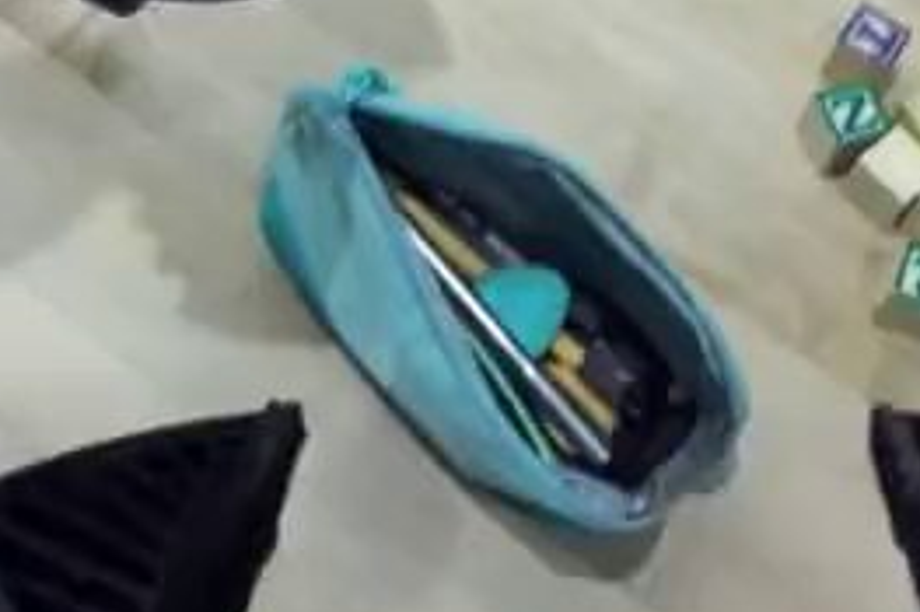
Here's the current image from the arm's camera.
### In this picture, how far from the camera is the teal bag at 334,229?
0.515 metres.

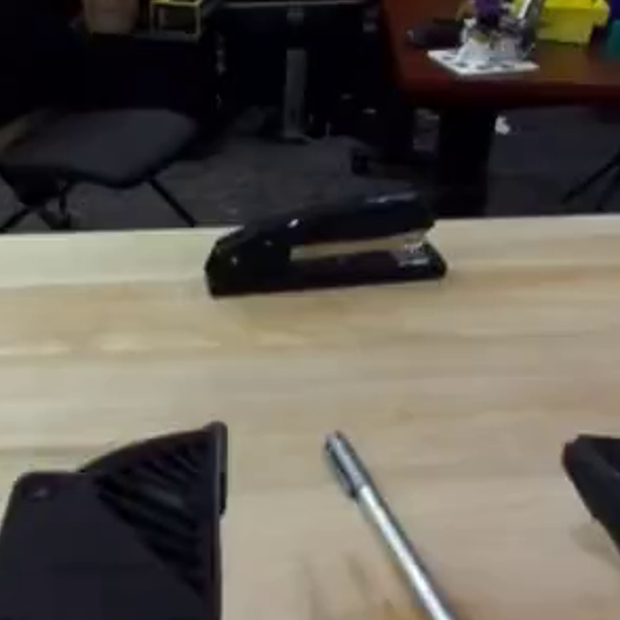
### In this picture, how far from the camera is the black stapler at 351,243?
0.578 metres.

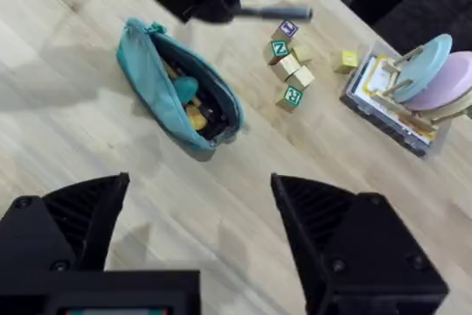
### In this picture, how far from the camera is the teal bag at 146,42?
0.436 metres.

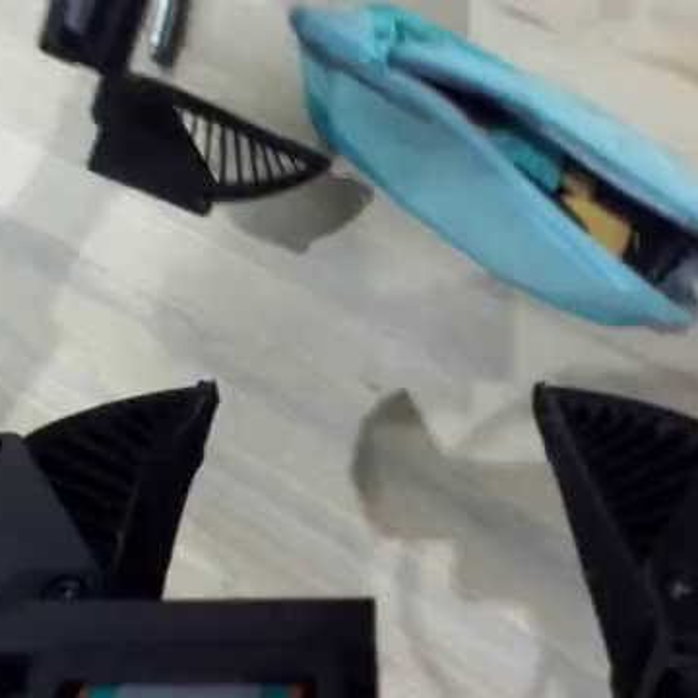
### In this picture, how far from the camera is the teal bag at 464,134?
0.293 metres.

